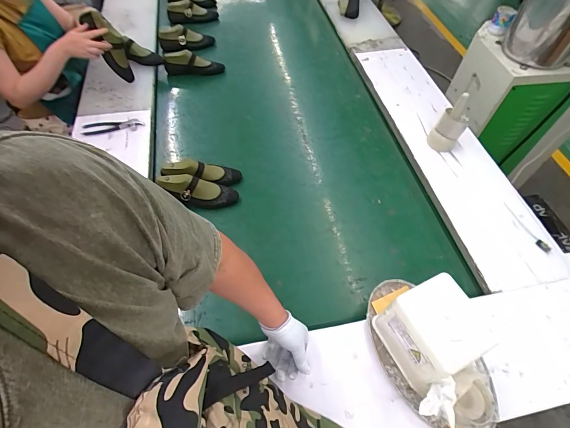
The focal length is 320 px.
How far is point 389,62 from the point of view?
1399mm

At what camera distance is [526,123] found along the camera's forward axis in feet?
4.46

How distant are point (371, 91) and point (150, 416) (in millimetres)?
1327

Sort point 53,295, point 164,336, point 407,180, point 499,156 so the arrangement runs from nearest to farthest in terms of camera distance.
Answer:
point 53,295 → point 164,336 → point 407,180 → point 499,156

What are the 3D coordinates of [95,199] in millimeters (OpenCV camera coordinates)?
(-130, -10, 223)

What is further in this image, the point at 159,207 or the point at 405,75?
the point at 405,75

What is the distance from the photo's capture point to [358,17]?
164.5 cm

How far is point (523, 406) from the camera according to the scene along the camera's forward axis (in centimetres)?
66.3

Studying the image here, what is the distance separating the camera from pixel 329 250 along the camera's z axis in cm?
90.3

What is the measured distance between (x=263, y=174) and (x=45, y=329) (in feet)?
3.02

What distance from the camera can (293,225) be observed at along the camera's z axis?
956 millimetres

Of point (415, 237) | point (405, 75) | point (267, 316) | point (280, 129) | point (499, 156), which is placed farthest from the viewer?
point (499, 156)

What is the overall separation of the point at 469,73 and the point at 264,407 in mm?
1490

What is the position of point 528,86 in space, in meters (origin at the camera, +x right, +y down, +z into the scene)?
(0.901, -0.473, 1.201)

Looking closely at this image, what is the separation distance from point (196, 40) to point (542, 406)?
1780 mm

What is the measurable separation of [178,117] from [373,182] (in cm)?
77.2

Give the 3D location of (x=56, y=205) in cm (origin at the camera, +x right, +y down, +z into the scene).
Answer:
(-14.3, -0.5, 20.3)

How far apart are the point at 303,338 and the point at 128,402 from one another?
48.4 centimetres

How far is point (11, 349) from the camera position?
0.566 feet

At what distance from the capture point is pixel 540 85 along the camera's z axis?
120.7 centimetres

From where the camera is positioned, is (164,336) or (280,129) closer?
(164,336)

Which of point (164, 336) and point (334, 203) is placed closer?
point (164, 336)

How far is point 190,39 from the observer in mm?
1546
